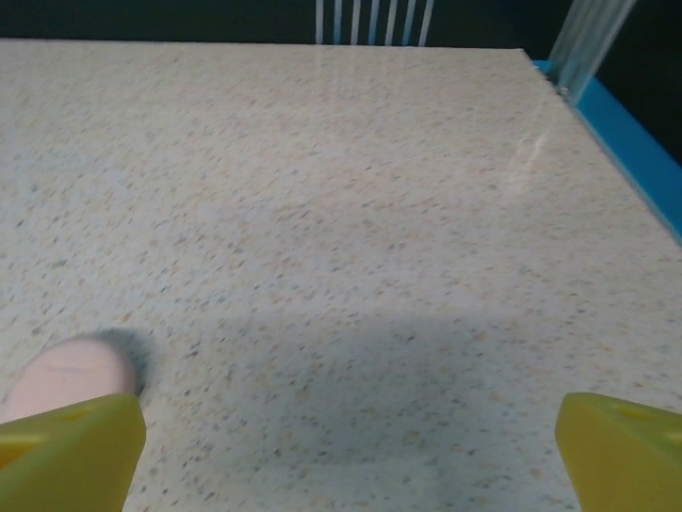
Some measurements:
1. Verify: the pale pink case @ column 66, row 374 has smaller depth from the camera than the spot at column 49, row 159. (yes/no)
Yes.
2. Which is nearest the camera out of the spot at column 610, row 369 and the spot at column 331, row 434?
Closer: the spot at column 331, row 434
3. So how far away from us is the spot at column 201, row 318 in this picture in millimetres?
That's 222 mm.
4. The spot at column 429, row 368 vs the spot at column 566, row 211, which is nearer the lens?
The spot at column 429, row 368, it seems.
